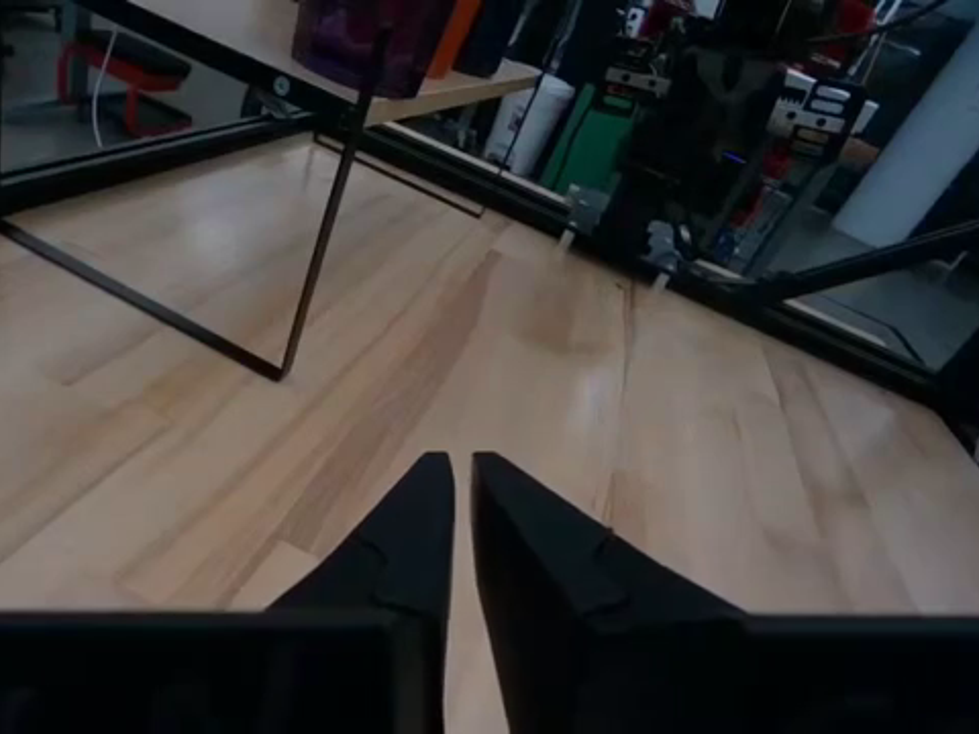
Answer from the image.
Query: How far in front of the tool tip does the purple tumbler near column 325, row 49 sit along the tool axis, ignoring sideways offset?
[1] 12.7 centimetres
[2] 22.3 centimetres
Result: 2
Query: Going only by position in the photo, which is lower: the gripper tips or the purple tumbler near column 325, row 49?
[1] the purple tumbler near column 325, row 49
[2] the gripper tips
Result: 2
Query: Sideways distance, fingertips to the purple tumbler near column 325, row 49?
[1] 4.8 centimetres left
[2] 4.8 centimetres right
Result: 1
